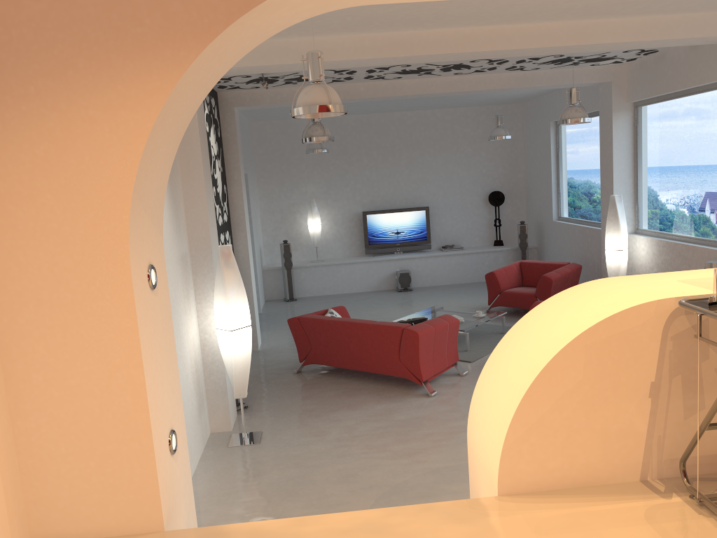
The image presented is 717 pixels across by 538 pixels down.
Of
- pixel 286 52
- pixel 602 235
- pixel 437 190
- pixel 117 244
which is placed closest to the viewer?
pixel 117 244

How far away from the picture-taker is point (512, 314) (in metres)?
9.58

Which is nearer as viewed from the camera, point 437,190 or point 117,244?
point 117,244

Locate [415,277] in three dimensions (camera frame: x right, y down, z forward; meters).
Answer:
(1.14, 0.18, 12.42)

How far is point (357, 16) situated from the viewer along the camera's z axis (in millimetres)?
4784

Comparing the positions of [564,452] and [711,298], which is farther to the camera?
[564,452]

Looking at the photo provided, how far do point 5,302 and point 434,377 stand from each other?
4984 mm

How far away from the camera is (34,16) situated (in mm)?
2090

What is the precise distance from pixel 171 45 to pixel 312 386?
526 centimetres

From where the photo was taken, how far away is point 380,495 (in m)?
4.49

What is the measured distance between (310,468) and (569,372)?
309 centimetres

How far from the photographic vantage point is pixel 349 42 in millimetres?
5438

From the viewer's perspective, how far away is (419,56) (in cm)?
554

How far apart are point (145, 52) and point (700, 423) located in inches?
99.0

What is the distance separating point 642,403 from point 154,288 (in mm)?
1985

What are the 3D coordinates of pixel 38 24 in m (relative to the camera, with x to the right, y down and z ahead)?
(-1.08, -0.82, 2.09)

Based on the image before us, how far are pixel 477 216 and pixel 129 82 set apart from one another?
11282mm

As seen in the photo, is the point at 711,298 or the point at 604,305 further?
the point at 604,305

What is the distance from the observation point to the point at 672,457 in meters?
2.48

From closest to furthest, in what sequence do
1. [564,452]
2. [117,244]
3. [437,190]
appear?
[117,244]
[564,452]
[437,190]

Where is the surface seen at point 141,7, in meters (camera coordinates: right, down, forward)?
(-0.74, -0.89, 2.11)

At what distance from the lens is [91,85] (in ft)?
7.00

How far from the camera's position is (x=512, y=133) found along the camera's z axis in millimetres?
12735
